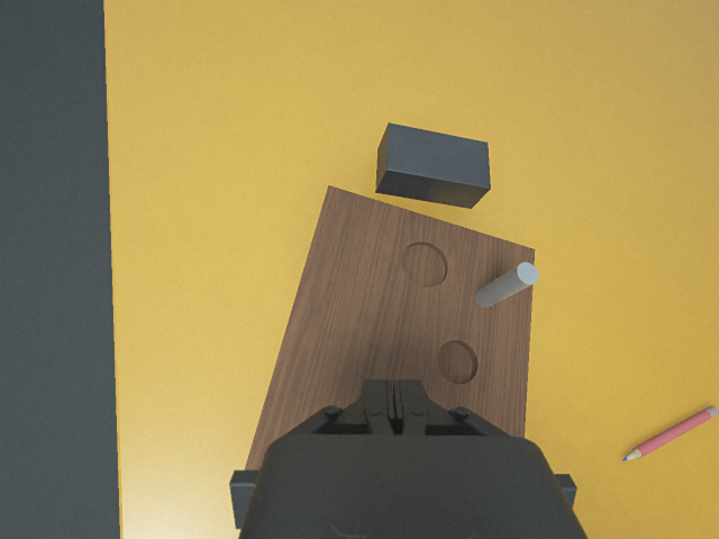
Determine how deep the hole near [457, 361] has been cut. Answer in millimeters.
Approx. 8 mm.
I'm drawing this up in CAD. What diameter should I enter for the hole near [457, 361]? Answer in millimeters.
Approx. 29 mm.
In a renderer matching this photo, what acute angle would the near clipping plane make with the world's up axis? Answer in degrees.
Approx. 66°.
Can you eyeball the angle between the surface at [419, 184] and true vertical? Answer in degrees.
Approx. 0°.
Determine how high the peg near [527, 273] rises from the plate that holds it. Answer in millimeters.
Approx. 53 mm.
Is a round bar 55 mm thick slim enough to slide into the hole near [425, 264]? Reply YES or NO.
NO.
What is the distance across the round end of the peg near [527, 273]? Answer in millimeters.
Approx. 14 mm.
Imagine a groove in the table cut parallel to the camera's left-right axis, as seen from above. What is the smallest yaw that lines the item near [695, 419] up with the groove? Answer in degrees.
Approx. 20°.
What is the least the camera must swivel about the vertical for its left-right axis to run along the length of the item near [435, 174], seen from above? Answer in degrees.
Approx. 4°.
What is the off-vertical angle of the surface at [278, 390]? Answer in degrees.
Approx. 90°.
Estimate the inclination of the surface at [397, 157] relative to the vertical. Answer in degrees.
Approx. 90°.
